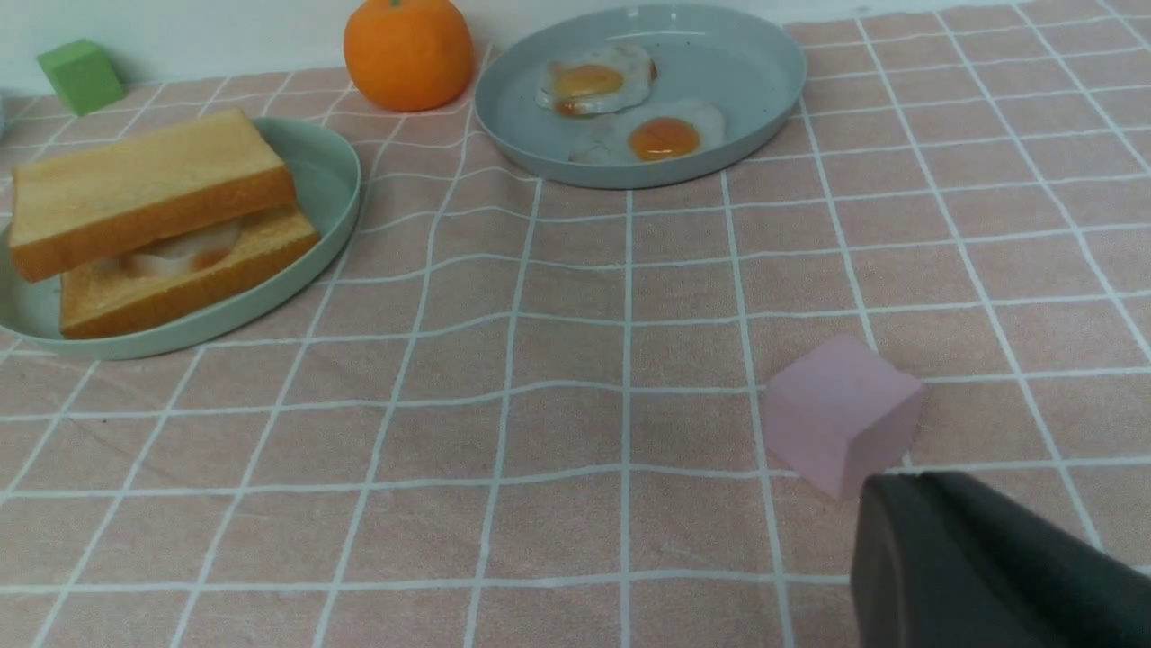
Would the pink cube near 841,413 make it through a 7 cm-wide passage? Yep.
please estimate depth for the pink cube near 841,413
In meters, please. 0.250 m.
